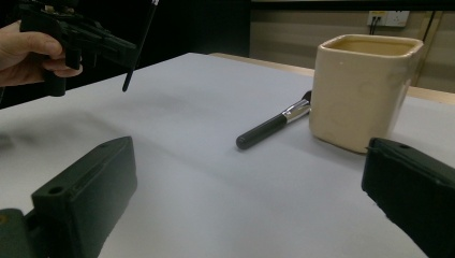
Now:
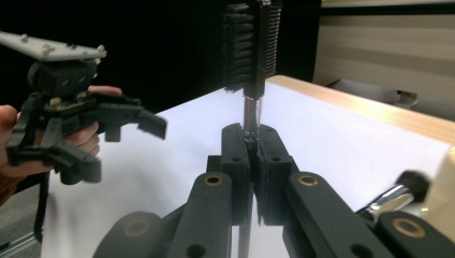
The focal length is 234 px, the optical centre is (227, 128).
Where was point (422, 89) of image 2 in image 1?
hidden
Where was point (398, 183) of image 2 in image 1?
[303, 98]
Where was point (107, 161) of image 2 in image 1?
[48, 117]
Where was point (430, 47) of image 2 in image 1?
hidden
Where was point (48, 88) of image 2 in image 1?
moved
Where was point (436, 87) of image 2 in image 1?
hidden
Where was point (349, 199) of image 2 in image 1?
[270, 116]
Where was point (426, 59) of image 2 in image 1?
hidden
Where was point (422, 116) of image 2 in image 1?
hidden
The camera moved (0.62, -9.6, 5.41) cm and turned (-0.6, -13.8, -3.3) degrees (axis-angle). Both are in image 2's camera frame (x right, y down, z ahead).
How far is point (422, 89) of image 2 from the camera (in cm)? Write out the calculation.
Match in image 1: hidden, so can't triangulate
Depth by eye ≈ 123.5 cm
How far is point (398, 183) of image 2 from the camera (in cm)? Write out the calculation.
Match in image 1: (303, 98)
Lens distortion: small
With the camera's turn undone = (303, 98) rotated by (0.6, 13.8, 3.3) degrees = (374, 98)
Parallax in y = 98 - 183 = -85 px
Pixels from centre = 98 - 128 = -30 px
Depth = (focal length · move down - pixels from centre · move ahead) / parallax = (234 · (-9.6) - (-30) · 5.41) / (-85) = (-2246.4 - (-162.3)) / (-85) = -2084.1 / (-85) = 24.5 cm
